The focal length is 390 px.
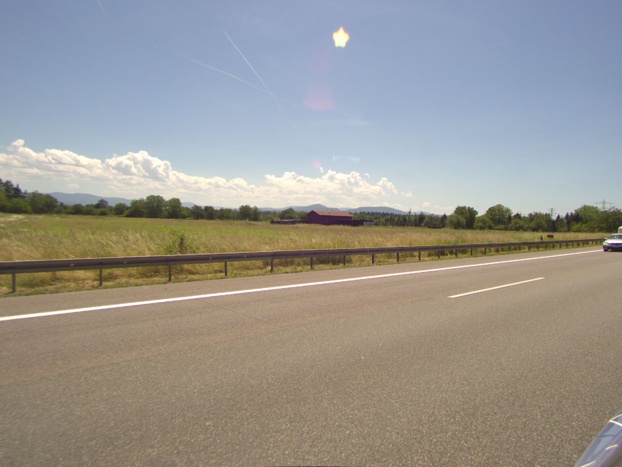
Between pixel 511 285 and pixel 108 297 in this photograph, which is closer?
pixel 108 297

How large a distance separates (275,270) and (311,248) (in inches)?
73.5

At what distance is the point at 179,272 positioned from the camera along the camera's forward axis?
46.5 feet

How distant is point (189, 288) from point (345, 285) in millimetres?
4150

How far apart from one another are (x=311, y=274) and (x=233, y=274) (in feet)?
8.99

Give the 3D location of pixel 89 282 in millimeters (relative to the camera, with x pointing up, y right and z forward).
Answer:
(-1407, -6656, 11651)

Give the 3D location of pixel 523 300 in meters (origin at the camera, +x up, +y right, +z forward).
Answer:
(-1.39, 4.61, 8.36)

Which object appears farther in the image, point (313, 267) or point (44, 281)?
point (313, 267)

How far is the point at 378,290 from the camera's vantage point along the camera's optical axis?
968 cm

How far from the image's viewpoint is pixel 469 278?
12.2m

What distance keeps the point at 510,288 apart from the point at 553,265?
8.40 meters

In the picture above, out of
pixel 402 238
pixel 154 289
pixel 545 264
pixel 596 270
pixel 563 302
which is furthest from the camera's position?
pixel 402 238

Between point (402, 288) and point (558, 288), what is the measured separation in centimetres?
411

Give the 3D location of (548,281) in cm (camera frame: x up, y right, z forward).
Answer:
(-137, 701, 1136)

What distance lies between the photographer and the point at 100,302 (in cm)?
820

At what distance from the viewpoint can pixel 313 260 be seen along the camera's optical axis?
640 inches

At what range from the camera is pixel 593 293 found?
30.2 ft

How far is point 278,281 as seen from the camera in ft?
38.2

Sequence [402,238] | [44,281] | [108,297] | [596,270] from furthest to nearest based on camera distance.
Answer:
1. [402,238]
2. [596,270]
3. [44,281]
4. [108,297]

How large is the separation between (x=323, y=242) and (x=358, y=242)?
7.25 ft

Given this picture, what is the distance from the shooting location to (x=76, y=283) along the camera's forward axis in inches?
457

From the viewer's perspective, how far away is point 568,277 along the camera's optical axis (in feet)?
40.8
